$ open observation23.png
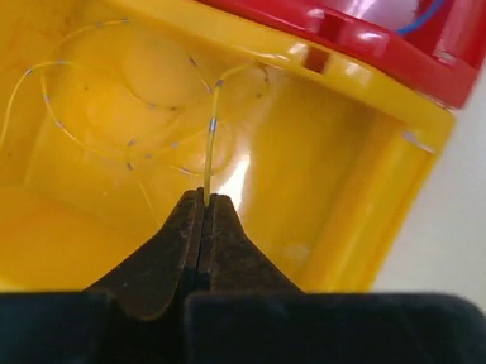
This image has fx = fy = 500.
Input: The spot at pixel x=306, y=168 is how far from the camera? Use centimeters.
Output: 22.4 cm
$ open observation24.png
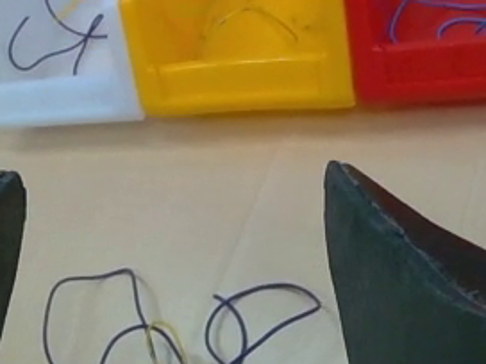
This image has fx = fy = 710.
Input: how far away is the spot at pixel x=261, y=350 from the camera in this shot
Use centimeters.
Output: 33.4 cm
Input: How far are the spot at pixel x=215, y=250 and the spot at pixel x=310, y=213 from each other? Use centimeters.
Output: 5.2 cm
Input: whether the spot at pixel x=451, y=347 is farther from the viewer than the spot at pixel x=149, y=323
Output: no
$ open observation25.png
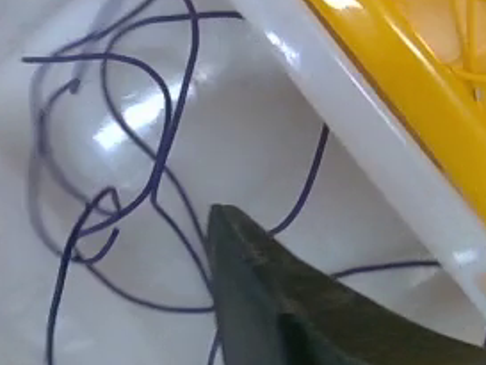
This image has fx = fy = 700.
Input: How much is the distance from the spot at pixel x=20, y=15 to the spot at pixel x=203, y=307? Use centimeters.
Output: 10.9 cm
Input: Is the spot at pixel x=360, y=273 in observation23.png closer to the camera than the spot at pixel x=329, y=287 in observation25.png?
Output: no
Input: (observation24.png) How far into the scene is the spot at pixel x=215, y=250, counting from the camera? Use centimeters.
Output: 36.7 cm
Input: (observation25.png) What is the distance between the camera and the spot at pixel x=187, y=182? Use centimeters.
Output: 22.3 cm
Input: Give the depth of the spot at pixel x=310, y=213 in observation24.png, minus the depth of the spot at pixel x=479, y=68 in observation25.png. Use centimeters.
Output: 15.3 cm
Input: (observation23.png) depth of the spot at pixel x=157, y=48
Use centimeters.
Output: 22.1 cm
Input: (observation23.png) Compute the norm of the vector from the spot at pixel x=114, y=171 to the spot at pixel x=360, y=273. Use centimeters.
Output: 12.1 cm
